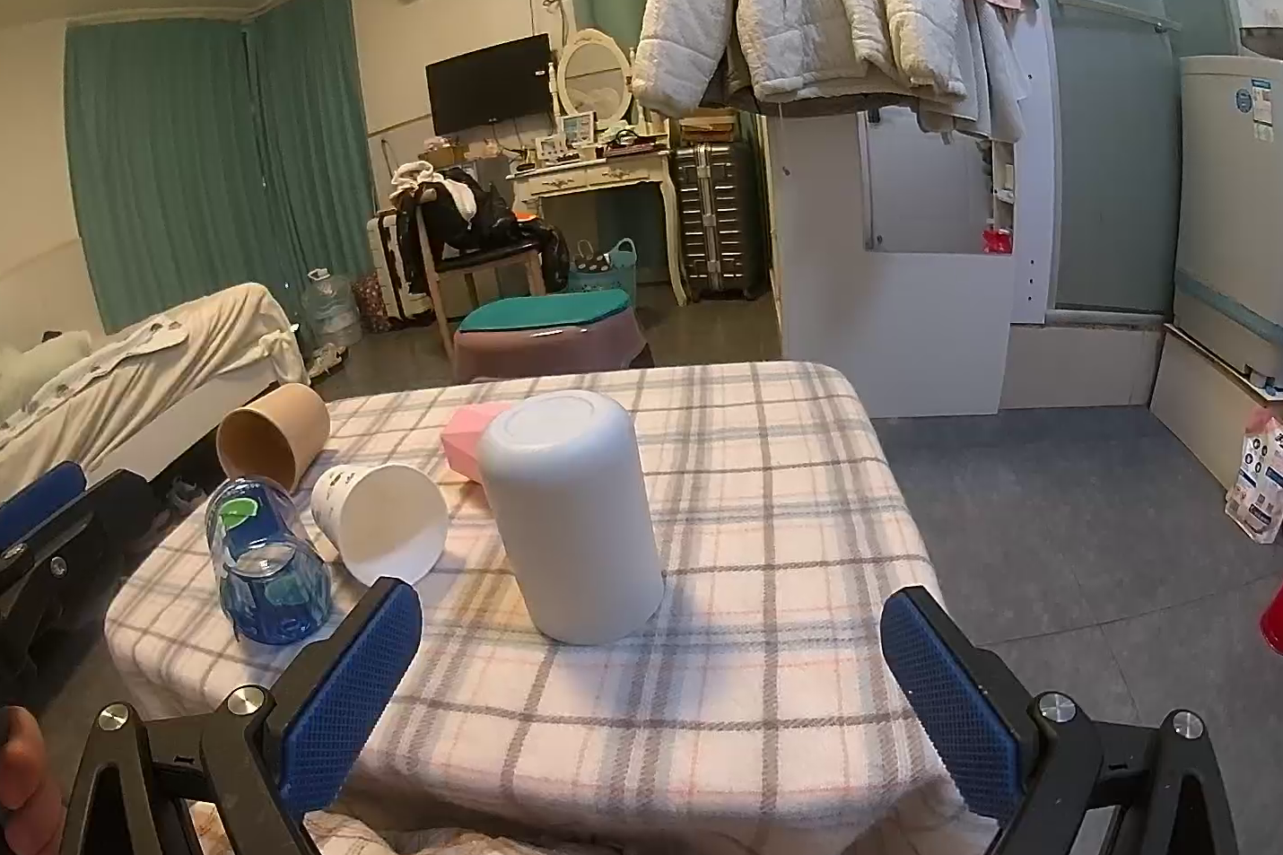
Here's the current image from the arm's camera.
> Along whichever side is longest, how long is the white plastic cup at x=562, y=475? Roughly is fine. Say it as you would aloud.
twelve centimetres
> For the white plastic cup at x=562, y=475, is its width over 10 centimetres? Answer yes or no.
no
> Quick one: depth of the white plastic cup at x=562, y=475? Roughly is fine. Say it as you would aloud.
twenty-one centimetres
